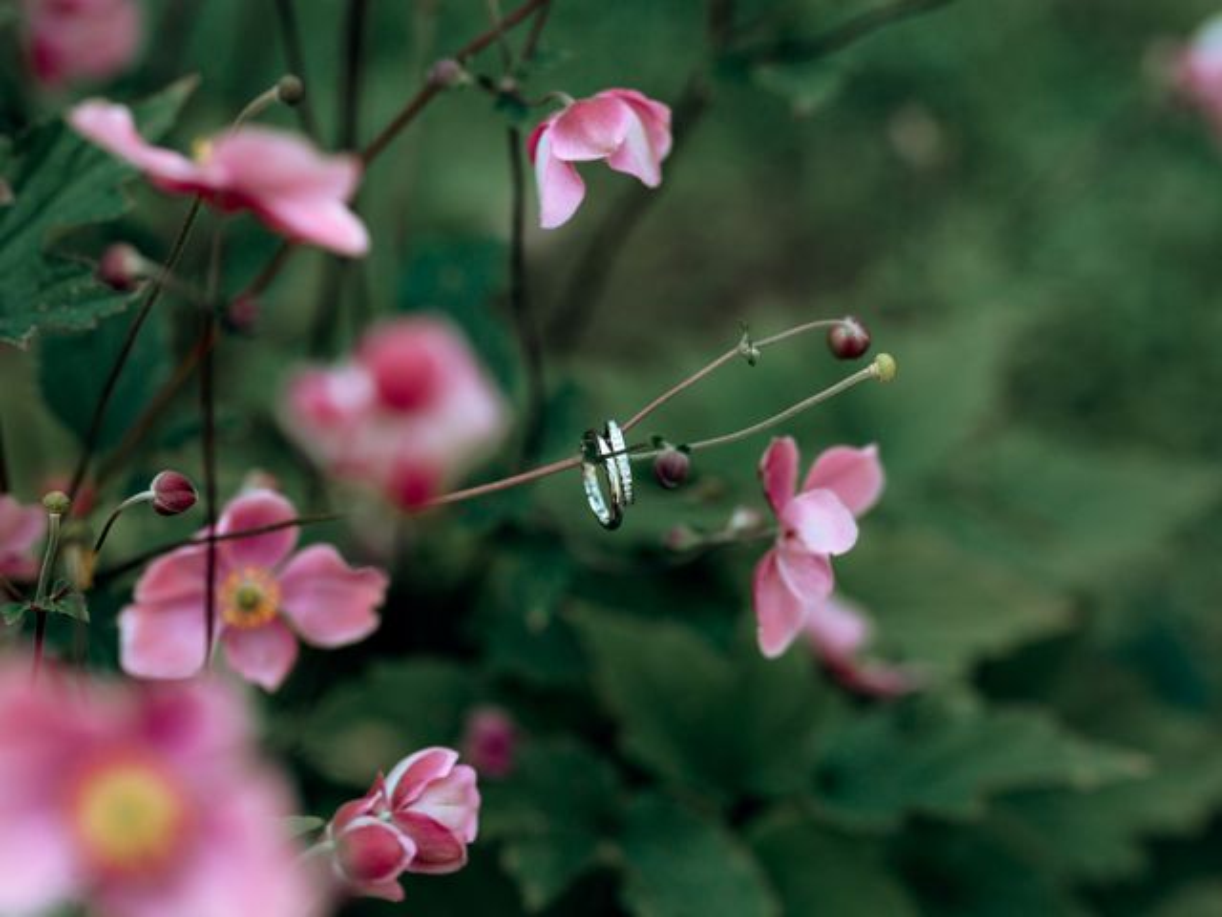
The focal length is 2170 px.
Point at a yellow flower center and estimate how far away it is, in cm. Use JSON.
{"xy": [128, 816], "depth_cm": 31.9}
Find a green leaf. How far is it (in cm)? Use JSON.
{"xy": [955, 759], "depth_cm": 61.4}
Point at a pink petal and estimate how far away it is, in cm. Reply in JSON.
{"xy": [130, 142], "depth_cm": 37.9}
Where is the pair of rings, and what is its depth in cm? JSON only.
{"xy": [610, 470], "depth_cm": 43.0}
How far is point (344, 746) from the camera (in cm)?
62.9
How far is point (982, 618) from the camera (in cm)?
72.3
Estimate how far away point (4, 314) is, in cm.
45.6
